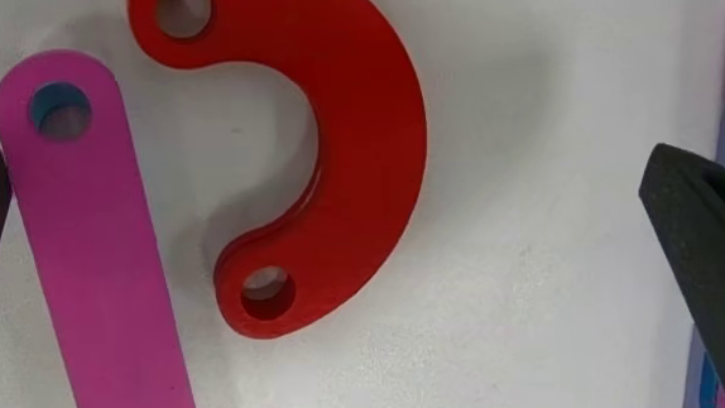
viewer distance to the red hook at pixel (373,132) - 14 centimeters
the red hook at pixel (373,132) → the pink bar at pixel (106,327) length - 6 centimeters
the pink bar at pixel (106,327) camera depth - 13 centimeters
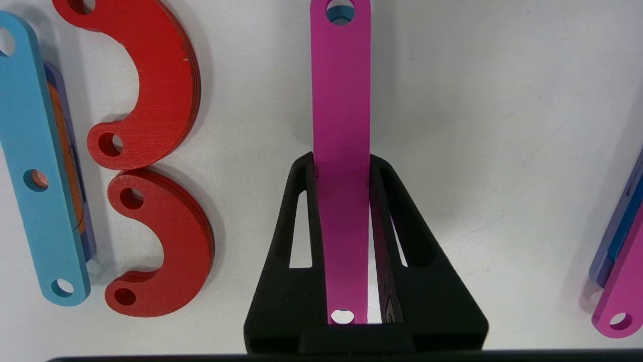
viewer distance to pixel (243,232) - 14 centimeters
the pink bar at pixel (340,100) → pixel (199,222) length - 8 centimeters
pixel (24,295) camera depth - 16 centimeters
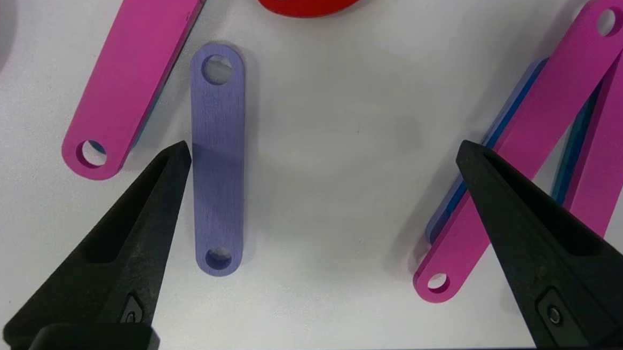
viewer distance to pixel (518,75) - 14 centimeters
pixel (162,145) → the short purple bar at pixel (219,164) length - 2 centimeters
pixel (438,302) camera depth - 15 centimeters
